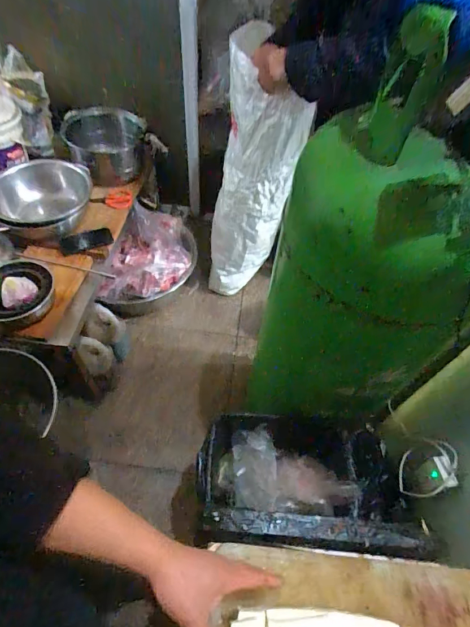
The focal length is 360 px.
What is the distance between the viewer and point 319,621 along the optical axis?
38.1cm

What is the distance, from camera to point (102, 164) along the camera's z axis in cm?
143.3

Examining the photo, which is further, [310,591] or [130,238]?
[130,238]

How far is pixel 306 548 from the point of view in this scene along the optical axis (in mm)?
486

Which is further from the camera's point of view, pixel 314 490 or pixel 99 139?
pixel 99 139

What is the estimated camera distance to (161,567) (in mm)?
343

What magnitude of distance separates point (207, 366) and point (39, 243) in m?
0.780

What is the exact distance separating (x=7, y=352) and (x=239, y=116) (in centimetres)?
102.6

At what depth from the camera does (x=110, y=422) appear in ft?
4.402

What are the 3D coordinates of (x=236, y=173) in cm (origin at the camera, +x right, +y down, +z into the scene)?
(0.1, -45.2, 122.7)

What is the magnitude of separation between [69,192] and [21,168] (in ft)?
0.600

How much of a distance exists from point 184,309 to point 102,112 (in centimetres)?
83.2

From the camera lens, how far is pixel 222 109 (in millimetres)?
2171

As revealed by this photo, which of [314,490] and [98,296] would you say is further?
[98,296]

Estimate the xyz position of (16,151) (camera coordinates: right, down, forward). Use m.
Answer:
(-0.800, -0.584, 1.346)

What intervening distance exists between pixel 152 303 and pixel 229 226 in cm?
51.5

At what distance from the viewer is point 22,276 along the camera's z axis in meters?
1.026

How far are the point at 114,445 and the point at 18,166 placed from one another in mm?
1057

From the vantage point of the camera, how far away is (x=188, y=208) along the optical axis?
1.951m

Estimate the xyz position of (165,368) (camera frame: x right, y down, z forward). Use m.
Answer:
(-0.301, 0.241, 1.524)

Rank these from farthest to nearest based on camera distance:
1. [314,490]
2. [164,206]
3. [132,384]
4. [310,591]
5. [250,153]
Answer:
[164,206] > [132,384] > [250,153] > [314,490] > [310,591]

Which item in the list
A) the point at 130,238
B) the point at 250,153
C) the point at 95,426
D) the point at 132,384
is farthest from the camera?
the point at 130,238

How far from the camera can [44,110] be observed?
1471 mm
